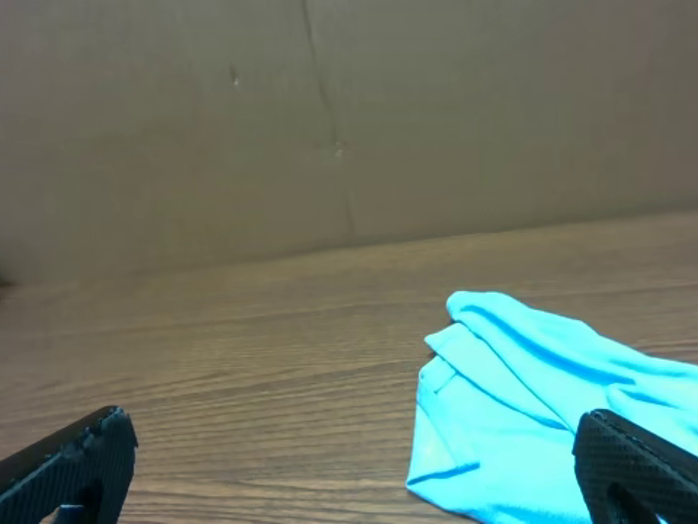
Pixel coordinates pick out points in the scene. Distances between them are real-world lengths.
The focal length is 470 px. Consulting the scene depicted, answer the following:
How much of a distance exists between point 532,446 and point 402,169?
37.9cm

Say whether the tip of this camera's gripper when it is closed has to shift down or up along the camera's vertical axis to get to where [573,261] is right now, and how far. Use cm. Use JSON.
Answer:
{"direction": "up", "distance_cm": 3.5}

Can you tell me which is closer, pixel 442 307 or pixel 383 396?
pixel 383 396

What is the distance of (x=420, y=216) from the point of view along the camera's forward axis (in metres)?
0.625

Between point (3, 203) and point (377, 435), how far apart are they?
0.662 meters

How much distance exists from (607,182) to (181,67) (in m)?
0.537

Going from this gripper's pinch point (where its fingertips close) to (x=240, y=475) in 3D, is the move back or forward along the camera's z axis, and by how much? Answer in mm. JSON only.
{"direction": "forward", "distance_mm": 237}

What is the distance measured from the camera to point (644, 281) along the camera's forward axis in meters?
0.453

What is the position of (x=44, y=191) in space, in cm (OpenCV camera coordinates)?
(-43.2, -10.0, 66.9)

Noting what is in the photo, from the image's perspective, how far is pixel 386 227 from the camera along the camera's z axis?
639 millimetres

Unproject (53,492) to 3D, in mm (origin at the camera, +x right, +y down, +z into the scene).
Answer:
(-45, 35, 71)

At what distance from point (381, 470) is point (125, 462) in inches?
9.84

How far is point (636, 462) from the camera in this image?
0.244 feet

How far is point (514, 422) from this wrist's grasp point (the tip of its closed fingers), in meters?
0.270

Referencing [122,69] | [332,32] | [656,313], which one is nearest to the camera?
[656,313]

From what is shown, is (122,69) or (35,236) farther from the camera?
(35,236)

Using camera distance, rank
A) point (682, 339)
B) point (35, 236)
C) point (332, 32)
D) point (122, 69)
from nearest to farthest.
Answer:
point (682, 339)
point (332, 32)
point (122, 69)
point (35, 236)

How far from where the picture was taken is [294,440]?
353 millimetres

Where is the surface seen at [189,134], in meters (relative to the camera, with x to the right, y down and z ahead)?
(-0.203, -0.162, 0.601)

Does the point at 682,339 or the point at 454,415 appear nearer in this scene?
the point at 454,415

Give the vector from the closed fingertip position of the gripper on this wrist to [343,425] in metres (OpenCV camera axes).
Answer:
(-0.004, 0.089, 0.261)

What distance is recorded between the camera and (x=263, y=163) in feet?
2.007

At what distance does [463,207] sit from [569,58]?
0.205 m

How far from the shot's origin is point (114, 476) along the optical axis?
0.089 meters

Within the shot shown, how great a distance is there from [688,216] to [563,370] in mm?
354

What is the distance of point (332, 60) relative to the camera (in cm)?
54.1

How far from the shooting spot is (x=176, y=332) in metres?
0.531
